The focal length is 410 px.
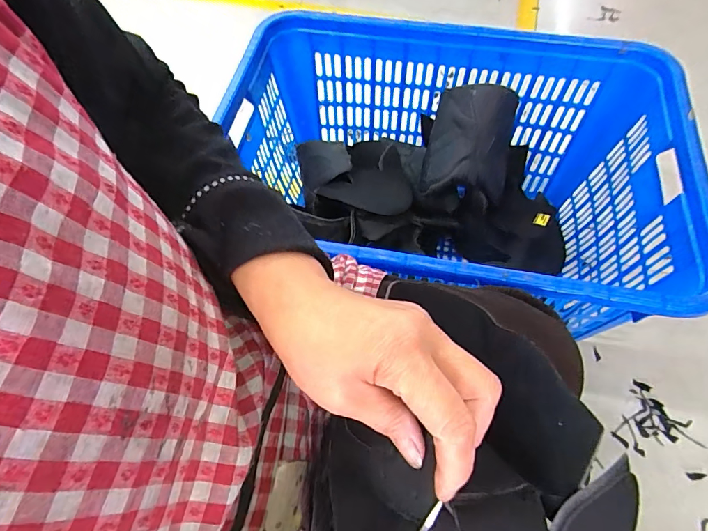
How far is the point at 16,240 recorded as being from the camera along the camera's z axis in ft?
0.435

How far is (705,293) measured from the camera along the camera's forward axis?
19.30 inches

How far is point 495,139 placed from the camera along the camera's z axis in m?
0.754

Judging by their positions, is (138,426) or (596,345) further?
(596,345)

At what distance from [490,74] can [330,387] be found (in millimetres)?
784

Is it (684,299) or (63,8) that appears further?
(684,299)

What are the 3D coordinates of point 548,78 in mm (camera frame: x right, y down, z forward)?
(375, -361, 795)

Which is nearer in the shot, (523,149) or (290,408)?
(290,408)

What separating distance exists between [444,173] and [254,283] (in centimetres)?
62.8

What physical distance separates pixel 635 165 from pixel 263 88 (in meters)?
0.708

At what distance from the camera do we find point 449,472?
0.195m

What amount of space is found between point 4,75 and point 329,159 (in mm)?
716

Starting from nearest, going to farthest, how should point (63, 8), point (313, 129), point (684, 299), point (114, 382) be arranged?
1. point (114, 382)
2. point (63, 8)
3. point (684, 299)
4. point (313, 129)

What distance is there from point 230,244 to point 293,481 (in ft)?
0.576

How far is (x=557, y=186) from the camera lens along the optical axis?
3.147 feet

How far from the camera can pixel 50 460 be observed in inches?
5.36

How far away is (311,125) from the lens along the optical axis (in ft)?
3.237

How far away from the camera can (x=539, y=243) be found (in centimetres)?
83.4

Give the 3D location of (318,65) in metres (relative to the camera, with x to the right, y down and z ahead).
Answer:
(-0.073, -0.417, 0.858)

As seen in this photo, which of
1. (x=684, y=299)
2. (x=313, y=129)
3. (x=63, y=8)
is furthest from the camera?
(x=313, y=129)

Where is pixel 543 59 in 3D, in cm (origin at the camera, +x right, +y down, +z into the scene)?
(35.4, -38.5, 77.0)

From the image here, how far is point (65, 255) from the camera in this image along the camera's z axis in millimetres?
147

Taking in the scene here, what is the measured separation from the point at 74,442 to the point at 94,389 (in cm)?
1.8
